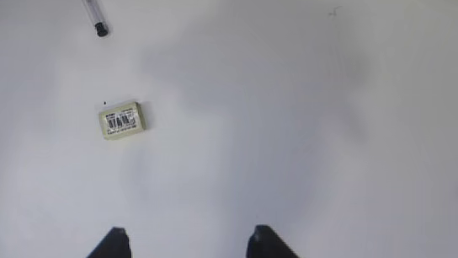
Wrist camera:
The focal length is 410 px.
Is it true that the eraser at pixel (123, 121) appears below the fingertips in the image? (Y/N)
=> N.
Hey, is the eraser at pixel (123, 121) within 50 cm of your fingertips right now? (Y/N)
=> Y.
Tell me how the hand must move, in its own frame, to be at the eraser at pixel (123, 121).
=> 4.5 cm left; 3.8 cm down; 20.4 cm forward.
